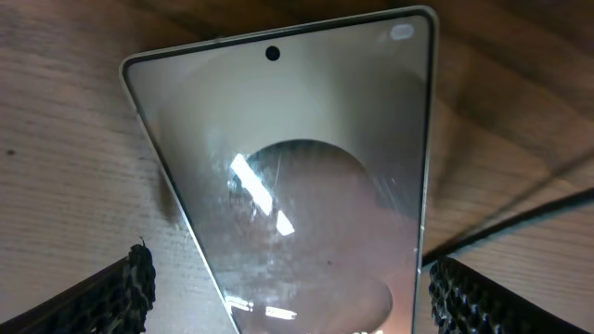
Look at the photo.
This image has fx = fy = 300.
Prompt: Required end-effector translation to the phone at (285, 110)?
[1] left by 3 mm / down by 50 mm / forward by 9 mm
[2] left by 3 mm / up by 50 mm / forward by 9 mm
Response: 2

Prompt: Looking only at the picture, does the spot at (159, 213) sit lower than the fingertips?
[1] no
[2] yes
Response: 1

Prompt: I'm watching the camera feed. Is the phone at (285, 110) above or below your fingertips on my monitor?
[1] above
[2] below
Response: 1

